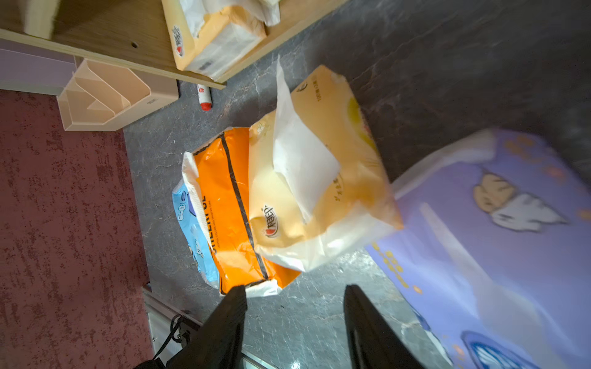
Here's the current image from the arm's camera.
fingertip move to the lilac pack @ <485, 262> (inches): right by 3.8; up by 0.3; forward by 0.5
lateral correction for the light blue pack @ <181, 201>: left
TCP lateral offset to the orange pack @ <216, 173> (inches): left by 2.8
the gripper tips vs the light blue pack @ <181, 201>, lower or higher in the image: lower
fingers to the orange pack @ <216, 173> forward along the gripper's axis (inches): 4.5
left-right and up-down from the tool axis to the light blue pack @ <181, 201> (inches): left by 6.5; down by 3.0
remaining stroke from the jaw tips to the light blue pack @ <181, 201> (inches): 7.8
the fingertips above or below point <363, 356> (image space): above
